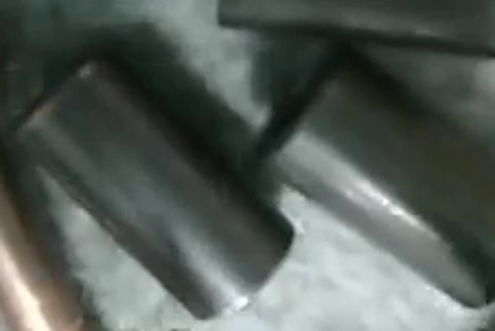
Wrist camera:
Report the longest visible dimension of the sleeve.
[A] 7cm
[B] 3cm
[B]
